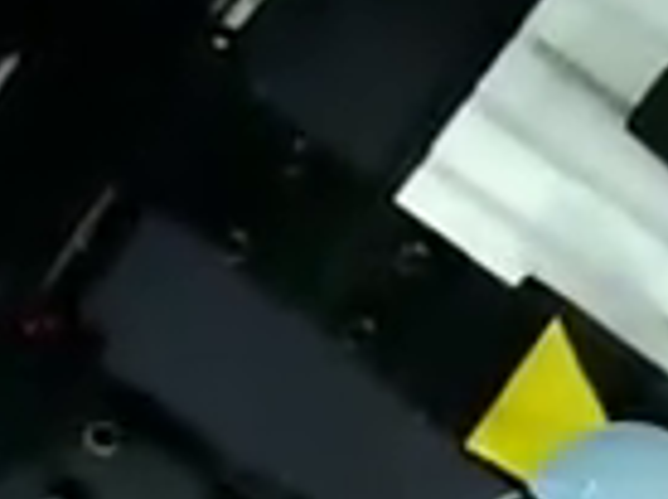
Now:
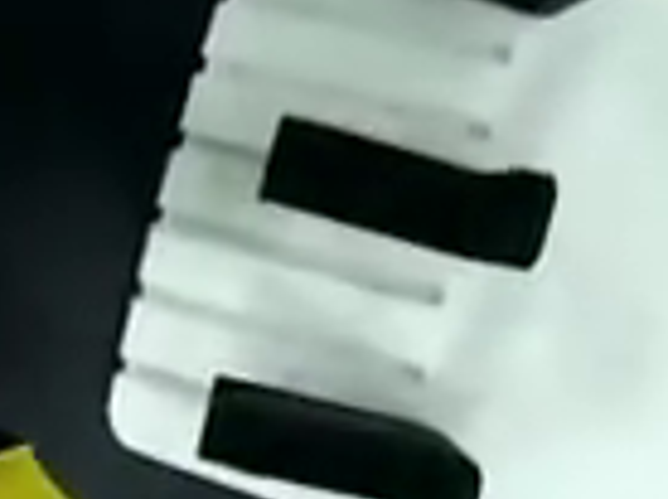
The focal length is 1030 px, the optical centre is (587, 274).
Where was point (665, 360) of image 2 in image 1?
out of view
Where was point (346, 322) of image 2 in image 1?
[630, 263]
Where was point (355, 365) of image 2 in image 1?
[623, 304]
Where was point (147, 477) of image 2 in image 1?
hidden
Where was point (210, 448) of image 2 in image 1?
hidden
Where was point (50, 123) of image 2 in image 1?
out of view
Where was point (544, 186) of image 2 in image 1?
out of view
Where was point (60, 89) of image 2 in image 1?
out of view
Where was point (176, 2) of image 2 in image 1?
out of view
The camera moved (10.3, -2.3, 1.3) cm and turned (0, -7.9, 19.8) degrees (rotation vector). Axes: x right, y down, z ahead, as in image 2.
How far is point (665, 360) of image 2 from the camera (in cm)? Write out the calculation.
Match in image 1: out of view, so can't triangulate
Depth ≈ 23.9 cm
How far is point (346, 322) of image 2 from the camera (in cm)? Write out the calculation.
Match in image 1: (630, 263)
Lens distortion: small
Without the rotation = (630, 263) rotated by (0, 7.9, -19.8) degrees = (765, 224)
Parallax in x = 765 − 346 = 419 px
Pixels from centre = 765 − 587 = 178 px
Depth = (focal length × move right − pixels from centre × move ahead) ÷ parallax = (1030 × 10.3 − 178 × 1.3) ÷ 419 = (10609 − 231.4) ÷ 419 = 10377.6 ÷ 419 = 24.8 cm
